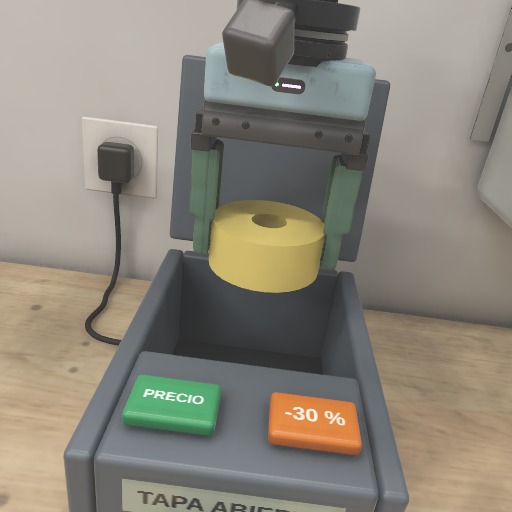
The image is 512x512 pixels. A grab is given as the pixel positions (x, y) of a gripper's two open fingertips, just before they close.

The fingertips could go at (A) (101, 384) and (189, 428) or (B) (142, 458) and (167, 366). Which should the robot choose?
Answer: B

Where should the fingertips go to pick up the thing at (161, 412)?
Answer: [[163, 449], [183, 375]]

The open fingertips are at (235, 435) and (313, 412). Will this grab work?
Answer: No

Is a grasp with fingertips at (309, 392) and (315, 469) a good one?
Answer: Yes

